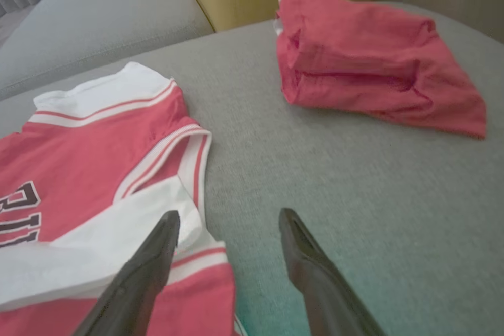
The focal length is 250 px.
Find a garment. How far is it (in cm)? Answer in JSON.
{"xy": [365, 59], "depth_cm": 16.7}
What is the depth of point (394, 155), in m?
0.175
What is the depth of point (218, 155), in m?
0.195
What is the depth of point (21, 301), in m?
0.128
